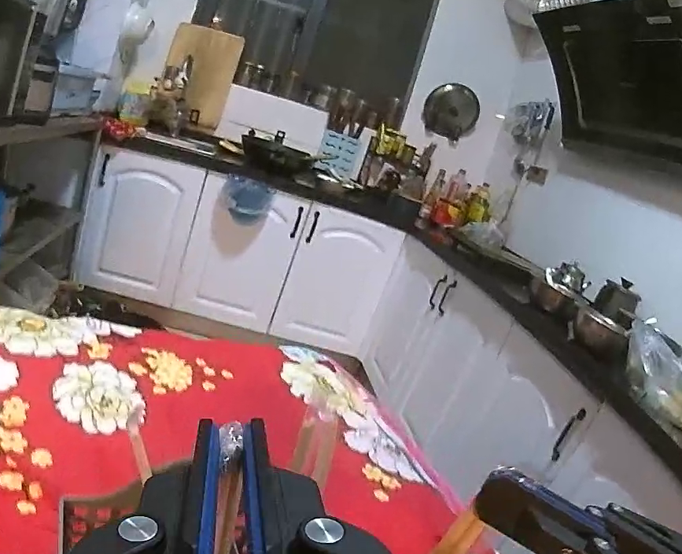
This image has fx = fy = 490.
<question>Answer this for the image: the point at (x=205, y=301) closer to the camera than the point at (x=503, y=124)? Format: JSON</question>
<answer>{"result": true}</answer>
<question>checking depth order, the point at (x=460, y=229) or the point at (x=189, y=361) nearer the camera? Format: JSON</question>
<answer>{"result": "point at (x=189, y=361)"}</answer>
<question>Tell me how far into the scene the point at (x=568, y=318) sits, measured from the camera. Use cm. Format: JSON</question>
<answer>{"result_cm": 114}</answer>
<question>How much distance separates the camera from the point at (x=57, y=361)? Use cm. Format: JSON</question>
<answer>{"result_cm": 48}</answer>
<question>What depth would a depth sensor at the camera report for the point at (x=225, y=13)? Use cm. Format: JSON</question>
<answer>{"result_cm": 218}</answer>
